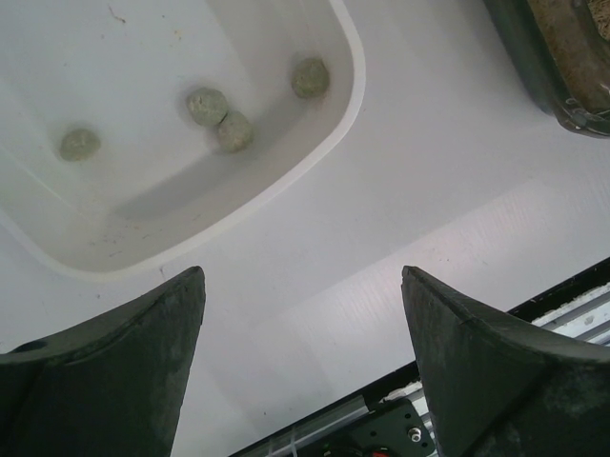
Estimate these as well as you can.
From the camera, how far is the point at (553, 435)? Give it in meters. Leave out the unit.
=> 0.062
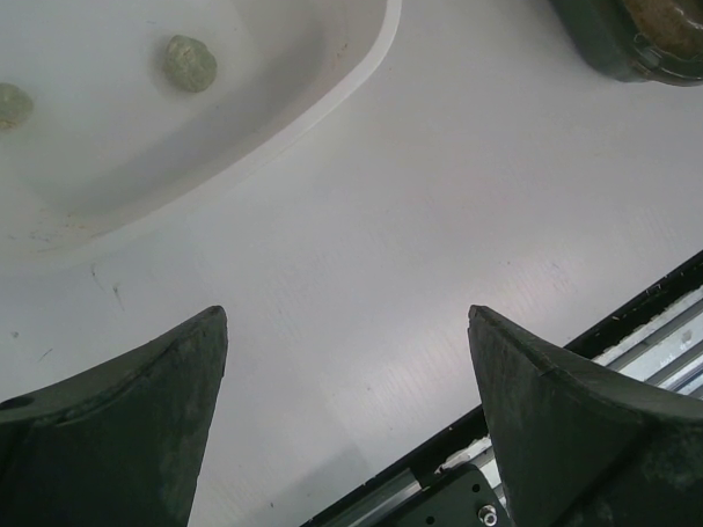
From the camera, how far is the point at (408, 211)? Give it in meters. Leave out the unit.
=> 0.316
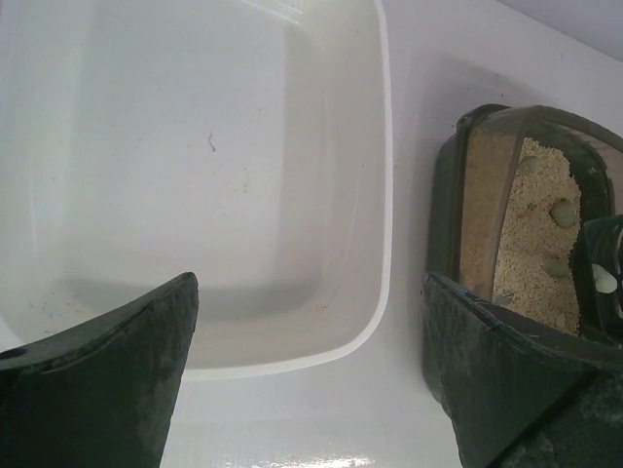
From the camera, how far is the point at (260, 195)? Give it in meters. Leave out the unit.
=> 0.358
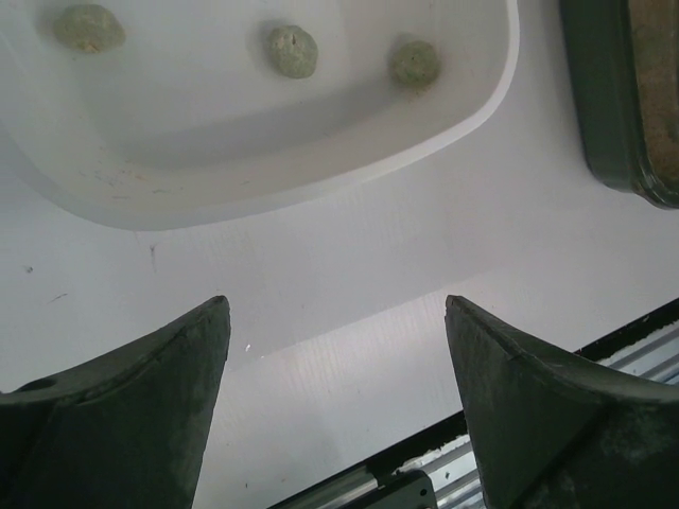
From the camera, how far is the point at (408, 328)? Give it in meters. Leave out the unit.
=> 0.328
